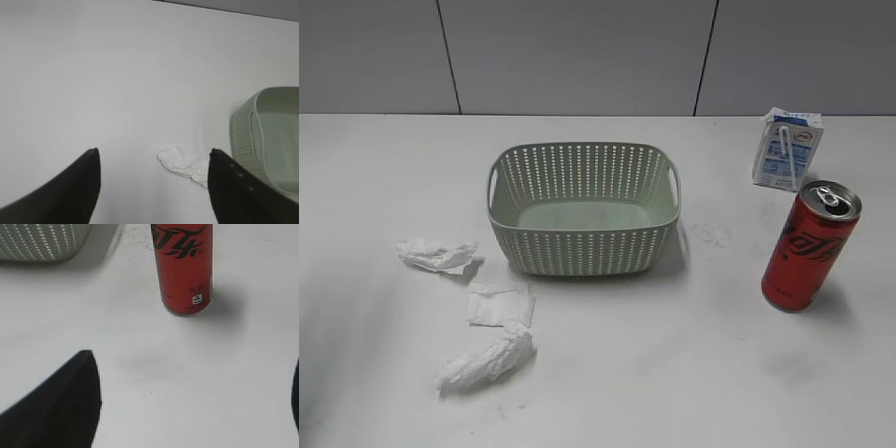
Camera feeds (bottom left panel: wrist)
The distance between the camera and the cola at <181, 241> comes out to 342 millimetres.
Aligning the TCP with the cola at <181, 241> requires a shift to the left.
